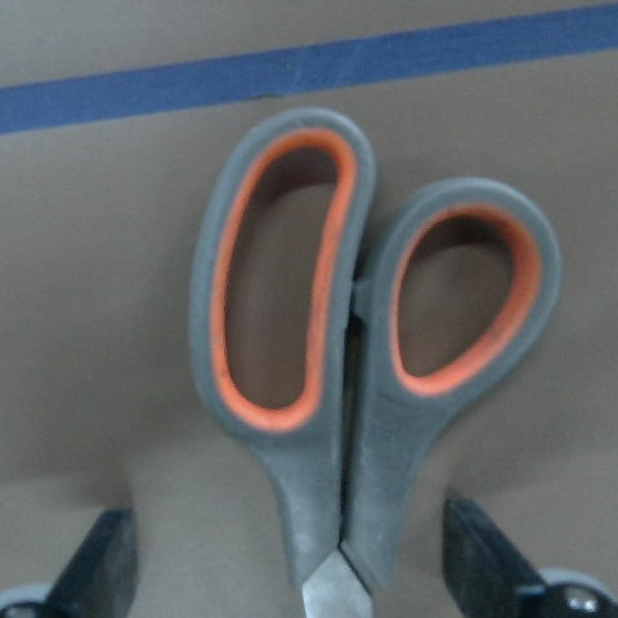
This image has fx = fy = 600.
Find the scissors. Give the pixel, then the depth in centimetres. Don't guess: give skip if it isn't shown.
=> (367, 362), 13.0 cm
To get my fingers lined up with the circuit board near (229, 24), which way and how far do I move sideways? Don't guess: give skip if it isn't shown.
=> skip
